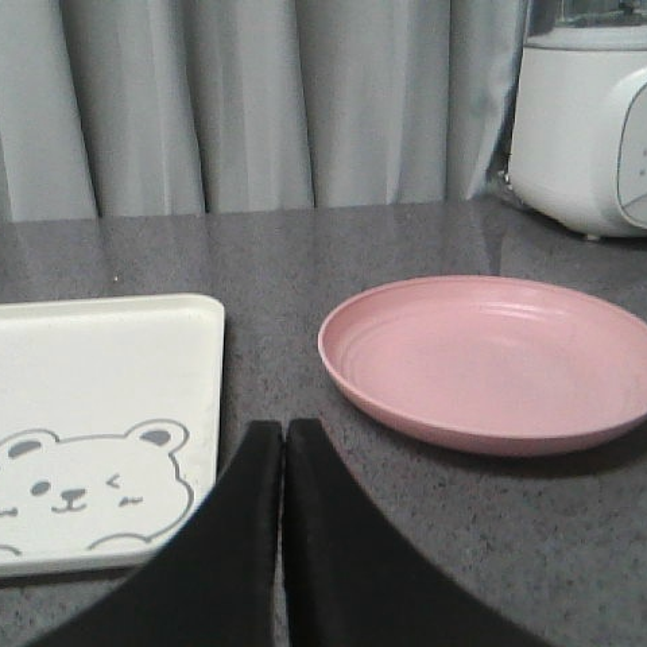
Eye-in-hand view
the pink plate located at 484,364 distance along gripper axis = 27.1 cm
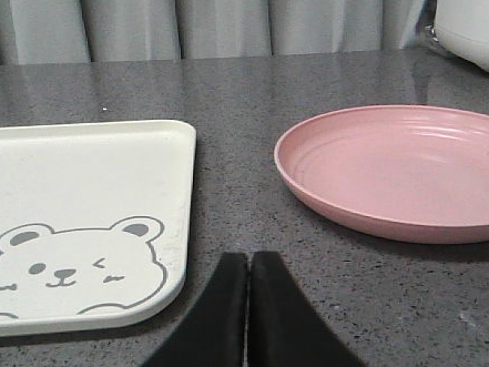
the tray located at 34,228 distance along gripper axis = 21.8 cm
